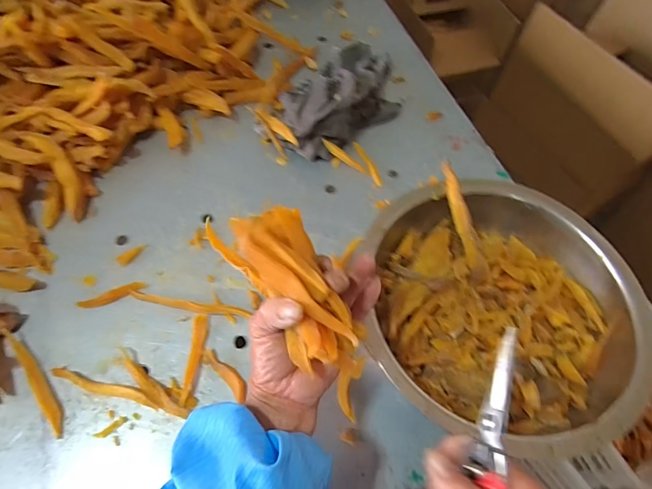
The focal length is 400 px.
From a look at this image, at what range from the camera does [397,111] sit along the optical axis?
0.640 meters

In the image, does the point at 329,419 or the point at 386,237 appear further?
the point at 386,237

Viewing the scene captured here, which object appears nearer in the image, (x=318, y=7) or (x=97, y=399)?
(x=97, y=399)

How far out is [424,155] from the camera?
0.593m

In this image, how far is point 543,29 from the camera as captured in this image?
3.142ft

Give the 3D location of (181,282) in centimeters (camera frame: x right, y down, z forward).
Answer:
(-17.1, 4.5, 47.4)

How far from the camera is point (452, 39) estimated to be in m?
1.557

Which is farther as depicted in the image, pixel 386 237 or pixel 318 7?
pixel 318 7

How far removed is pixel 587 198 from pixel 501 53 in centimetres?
67.3

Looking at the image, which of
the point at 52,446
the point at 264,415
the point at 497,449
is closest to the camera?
the point at 497,449

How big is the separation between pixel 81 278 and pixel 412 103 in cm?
53.6

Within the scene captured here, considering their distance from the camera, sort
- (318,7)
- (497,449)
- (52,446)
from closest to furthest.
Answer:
(497,449) → (52,446) → (318,7)

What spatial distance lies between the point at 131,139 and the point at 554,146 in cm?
101.9

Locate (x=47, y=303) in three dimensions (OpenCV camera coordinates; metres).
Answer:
(-0.316, 0.067, 0.454)

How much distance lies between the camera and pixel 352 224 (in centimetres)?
53.2

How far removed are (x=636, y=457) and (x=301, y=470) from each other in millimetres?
1033

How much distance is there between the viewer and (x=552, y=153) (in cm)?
107.1

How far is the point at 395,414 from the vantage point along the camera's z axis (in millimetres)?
415

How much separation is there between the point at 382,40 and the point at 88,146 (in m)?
0.517

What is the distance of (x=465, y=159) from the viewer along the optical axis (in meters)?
0.600

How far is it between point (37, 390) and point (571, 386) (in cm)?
54.1

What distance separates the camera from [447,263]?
1.461 ft

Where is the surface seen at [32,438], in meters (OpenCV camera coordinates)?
(-0.282, 0.186, 0.383)
